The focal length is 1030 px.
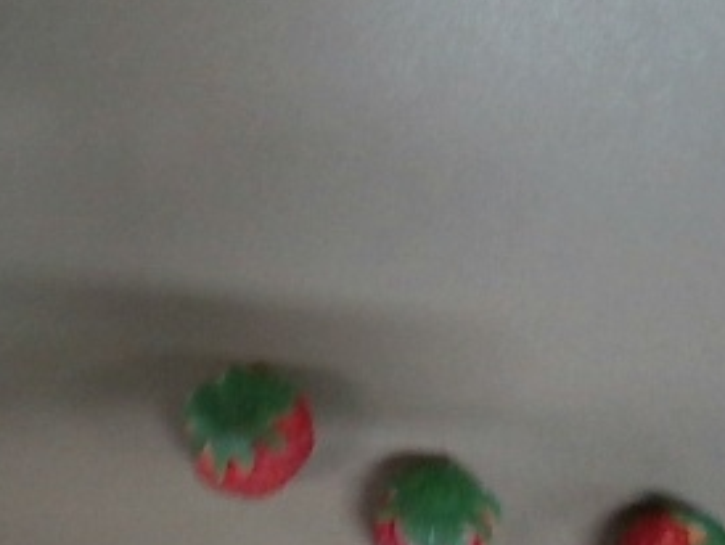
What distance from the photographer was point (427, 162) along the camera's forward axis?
0.250 m

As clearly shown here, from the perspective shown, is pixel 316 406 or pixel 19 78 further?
pixel 316 406

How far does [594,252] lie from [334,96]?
7.6 centimetres

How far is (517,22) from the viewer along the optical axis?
0.241m

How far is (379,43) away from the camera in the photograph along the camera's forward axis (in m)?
0.240

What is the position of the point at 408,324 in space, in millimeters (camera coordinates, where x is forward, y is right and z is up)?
(263, 11, -13)

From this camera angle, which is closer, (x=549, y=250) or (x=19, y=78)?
(x=19, y=78)

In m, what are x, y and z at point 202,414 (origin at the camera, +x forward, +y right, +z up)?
(0.250, -0.039, -0.035)

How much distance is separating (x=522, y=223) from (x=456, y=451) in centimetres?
6.4

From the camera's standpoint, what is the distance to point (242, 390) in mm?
253

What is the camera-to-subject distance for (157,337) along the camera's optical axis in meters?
0.260

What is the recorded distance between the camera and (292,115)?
9.62 inches

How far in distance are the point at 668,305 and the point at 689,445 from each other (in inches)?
1.59

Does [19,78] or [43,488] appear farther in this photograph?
[43,488]

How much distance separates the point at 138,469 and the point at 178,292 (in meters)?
0.051

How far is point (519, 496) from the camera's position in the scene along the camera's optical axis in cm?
27.9

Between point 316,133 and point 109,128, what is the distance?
5.0 centimetres

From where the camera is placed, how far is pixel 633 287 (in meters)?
0.263

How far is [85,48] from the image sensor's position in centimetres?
23.6

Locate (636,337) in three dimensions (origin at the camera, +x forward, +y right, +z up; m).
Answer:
(0.267, 0.069, -0.016)
